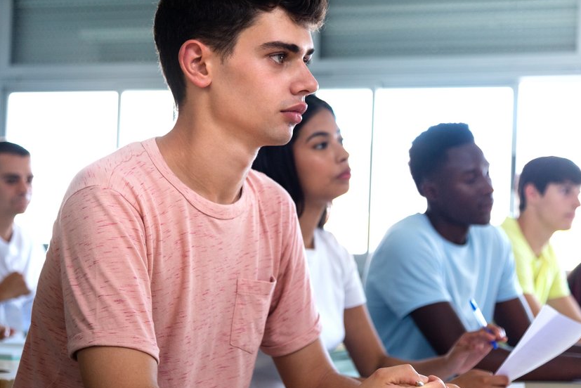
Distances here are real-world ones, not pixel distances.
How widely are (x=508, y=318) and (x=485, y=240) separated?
11.4 inches

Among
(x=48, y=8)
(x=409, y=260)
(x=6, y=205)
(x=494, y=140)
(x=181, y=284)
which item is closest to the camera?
(x=181, y=284)

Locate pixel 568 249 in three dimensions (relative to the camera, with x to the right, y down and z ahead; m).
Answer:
(1.71, 0.34, 5.43)

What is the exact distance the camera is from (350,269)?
7.81 feet

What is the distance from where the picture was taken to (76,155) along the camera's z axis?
6505 millimetres

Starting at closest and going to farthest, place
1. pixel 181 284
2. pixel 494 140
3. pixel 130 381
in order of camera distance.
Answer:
pixel 130 381 < pixel 181 284 < pixel 494 140

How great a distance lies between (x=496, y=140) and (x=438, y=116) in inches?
16.5

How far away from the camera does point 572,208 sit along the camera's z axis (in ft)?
12.7

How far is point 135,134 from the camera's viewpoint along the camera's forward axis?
20.9 ft

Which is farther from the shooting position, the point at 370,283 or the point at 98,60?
the point at 98,60

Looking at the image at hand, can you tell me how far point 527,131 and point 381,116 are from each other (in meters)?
0.95

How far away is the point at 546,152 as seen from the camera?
5.48 metres

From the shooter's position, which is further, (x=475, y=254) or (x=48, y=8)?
(x=48, y=8)

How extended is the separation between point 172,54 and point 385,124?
4.37m

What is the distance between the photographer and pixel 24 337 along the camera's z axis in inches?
121

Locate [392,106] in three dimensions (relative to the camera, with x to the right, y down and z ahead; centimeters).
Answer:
(67, -57, 586)

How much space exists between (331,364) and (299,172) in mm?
776

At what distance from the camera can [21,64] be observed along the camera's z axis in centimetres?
673

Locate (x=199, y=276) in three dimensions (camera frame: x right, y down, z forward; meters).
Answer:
(-0.15, 0.13, 1.44)

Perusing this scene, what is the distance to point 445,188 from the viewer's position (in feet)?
8.92

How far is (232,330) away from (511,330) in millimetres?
1646

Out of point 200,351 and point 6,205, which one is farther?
point 6,205

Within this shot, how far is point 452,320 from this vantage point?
2403mm
